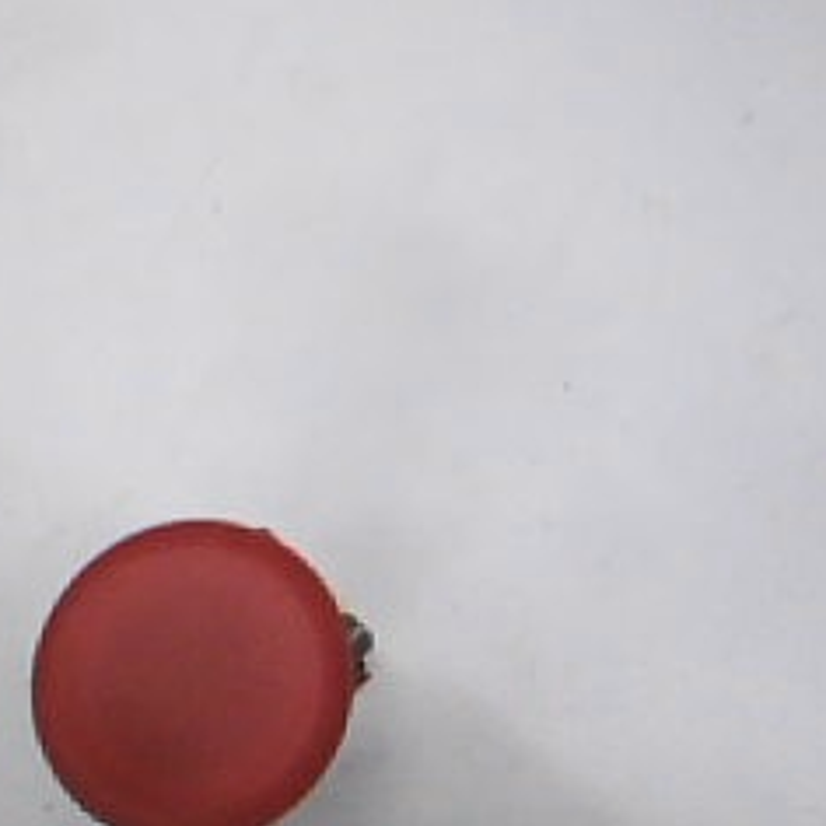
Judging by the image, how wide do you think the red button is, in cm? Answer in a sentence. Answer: That'd be about 3.8 centimetres.
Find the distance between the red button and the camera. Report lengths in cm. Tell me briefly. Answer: 20.8 centimetres from the camera.
